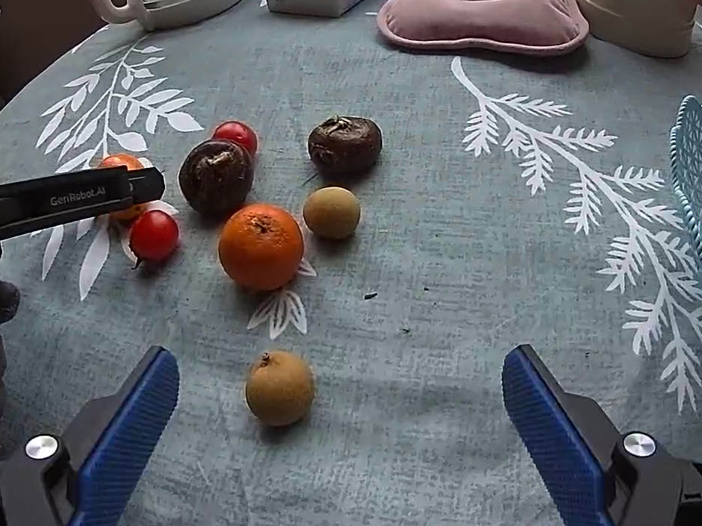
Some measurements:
From the image, the width of the orange located at (260, 247) is estimated at 38 mm.
From the image, the width of the brownish-yellow fruit located at (281, 388) is estimated at 25 mm.
The z-distance from the camera to the orange located at (260, 247) is 194 mm.
